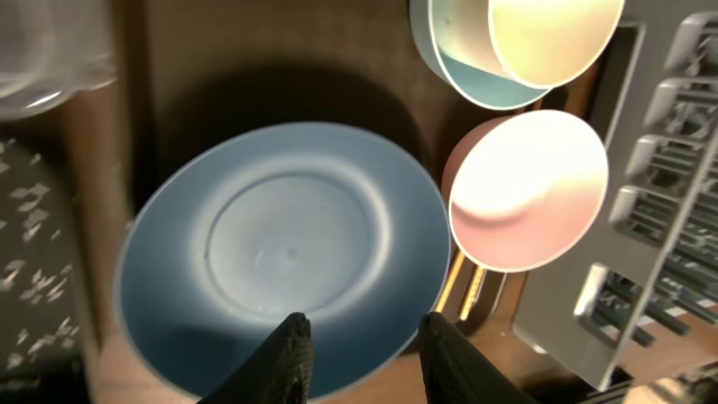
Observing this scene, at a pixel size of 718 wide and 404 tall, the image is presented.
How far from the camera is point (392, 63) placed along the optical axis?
0.24m

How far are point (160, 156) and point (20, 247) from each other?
9.1 cm

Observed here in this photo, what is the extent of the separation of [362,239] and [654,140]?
22.4 cm

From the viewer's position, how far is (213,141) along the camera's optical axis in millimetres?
221

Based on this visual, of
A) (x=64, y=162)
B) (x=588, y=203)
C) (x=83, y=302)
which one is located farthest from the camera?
(x=588, y=203)

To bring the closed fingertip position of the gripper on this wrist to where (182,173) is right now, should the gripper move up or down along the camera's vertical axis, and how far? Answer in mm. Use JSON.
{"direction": "up", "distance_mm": 49}

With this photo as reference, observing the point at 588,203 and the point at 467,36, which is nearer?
the point at 467,36

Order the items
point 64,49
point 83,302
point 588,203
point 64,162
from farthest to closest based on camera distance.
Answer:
point 588,203, point 83,302, point 64,162, point 64,49

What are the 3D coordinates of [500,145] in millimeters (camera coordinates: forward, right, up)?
(279, 106, 44)

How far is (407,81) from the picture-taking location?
250 mm

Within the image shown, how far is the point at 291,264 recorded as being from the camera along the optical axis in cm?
27.0

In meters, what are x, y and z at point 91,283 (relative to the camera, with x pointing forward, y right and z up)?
(0.225, -0.169, -0.050)

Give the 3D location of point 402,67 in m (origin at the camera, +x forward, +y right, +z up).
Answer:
(0.245, 0.027, 0.091)

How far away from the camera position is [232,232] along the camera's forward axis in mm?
244

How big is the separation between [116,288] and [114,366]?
0.366 ft

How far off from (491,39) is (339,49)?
9.9 cm

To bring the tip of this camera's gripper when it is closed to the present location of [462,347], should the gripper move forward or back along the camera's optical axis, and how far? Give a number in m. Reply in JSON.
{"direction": "back", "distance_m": 0.024}

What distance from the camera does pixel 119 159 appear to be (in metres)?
0.20

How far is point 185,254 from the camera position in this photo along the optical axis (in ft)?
0.77

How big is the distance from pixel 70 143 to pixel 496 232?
0.29m

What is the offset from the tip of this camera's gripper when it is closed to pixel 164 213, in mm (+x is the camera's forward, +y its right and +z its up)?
(102, -107, 28)

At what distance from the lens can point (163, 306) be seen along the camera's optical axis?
0.736 feet

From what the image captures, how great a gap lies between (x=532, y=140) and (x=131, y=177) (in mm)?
272

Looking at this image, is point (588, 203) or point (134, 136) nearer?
point (134, 136)

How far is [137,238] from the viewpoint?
0.603 ft

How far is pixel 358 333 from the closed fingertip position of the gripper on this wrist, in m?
0.20
